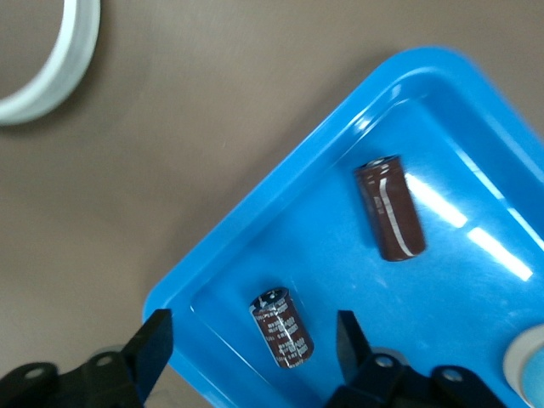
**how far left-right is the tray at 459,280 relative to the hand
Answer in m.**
right 0.139

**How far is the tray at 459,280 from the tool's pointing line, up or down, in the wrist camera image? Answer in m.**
up 0.006

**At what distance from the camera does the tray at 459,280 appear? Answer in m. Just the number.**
0.228

